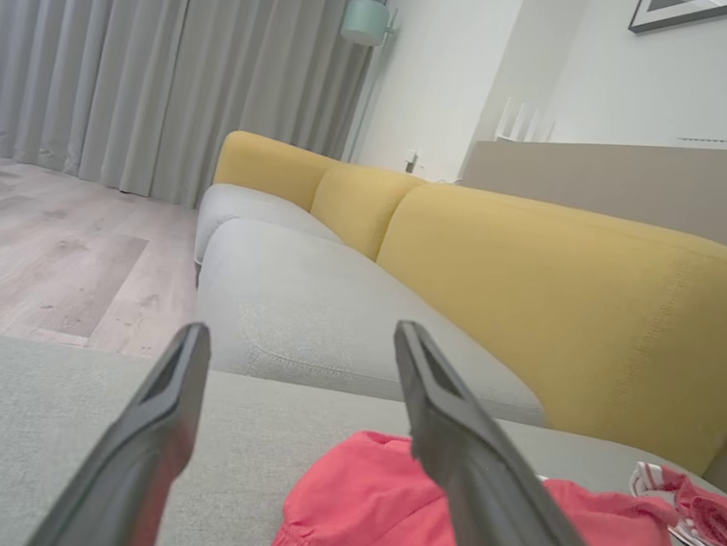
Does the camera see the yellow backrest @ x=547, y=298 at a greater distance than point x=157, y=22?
No.
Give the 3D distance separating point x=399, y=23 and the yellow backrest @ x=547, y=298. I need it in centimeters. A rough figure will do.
Straight line: 282 centimeters.
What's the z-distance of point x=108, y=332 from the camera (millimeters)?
Maybe 1185 millimeters.
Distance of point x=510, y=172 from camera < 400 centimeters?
Yes.
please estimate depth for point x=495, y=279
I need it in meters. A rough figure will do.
Somewhere near 1.13 meters.
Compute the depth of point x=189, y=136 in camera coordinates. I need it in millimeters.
3321 millimeters.
